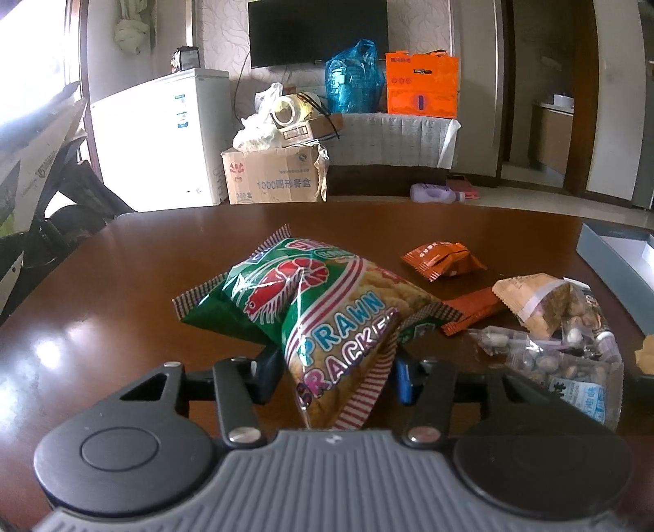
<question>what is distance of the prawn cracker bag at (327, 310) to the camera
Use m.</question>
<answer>Approximately 0.117 meters</answer>
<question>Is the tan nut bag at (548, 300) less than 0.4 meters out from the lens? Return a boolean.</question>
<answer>True</answer>
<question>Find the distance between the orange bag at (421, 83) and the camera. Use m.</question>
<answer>Approximately 1.407 meters</answer>
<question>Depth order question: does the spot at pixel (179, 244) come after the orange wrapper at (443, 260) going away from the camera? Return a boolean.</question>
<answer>True</answer>
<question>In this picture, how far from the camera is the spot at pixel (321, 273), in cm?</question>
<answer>Approximately 12.6 centimeters</answer>
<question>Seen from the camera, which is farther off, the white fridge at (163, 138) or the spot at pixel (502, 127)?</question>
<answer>The spot at pixel (502, 127)</answer>
